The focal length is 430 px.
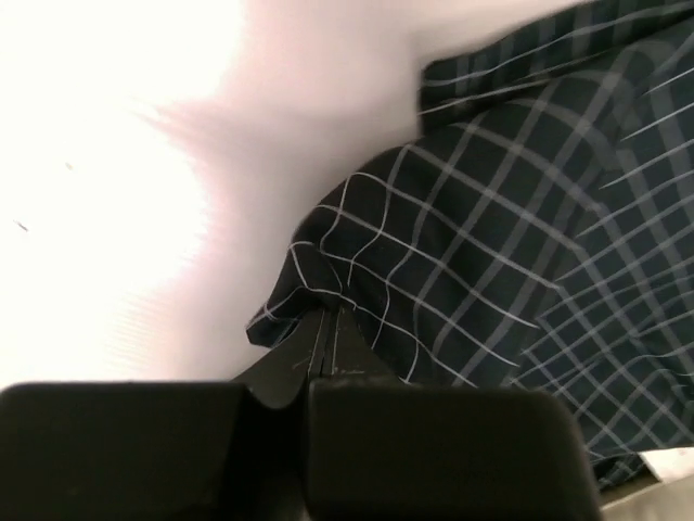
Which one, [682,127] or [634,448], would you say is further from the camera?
[634,448]

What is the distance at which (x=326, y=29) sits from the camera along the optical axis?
5.30 inches

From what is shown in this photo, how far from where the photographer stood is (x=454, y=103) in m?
0.152

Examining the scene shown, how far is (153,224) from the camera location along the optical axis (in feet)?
0.525

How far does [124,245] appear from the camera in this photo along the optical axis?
0.534 feet

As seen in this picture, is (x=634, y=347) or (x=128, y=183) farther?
(x=634, y=347)

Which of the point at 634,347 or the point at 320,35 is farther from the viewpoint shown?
the point at 634,347

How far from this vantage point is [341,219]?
6.14 inches

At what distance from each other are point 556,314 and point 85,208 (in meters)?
0.209

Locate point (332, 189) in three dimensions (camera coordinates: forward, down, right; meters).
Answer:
(0.164, -0.029, -0.006)

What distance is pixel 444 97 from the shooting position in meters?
0.151

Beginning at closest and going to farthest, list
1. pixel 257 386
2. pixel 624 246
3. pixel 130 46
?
pixel 257 386
pixel 130 46
pixel 624 246

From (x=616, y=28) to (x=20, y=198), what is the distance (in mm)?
216

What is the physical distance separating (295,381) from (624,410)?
0.238m

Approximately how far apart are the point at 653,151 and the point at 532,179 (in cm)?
6.2

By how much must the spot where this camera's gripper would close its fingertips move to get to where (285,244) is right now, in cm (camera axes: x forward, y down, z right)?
(2.5, -2.5, -1.9)

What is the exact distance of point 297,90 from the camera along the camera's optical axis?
143 millimetres

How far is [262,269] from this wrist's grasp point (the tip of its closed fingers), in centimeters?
4.4

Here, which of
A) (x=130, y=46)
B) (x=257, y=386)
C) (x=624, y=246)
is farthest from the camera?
(x=624, y=246)

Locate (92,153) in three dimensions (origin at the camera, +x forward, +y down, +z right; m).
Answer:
(0.143, -0.038, -0.086)

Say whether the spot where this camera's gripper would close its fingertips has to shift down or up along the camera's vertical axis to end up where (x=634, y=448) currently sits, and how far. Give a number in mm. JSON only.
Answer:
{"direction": "down", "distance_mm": 90}

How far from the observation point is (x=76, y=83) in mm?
131

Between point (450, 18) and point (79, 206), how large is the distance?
144 mm

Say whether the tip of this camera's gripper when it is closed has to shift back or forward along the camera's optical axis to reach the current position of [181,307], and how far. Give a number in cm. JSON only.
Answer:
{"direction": "forward", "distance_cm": 3.3}

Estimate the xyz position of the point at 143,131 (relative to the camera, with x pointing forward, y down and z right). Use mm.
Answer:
(142, -45, -68)

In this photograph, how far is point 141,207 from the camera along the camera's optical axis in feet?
0.511

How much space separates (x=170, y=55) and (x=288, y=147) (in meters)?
0.046
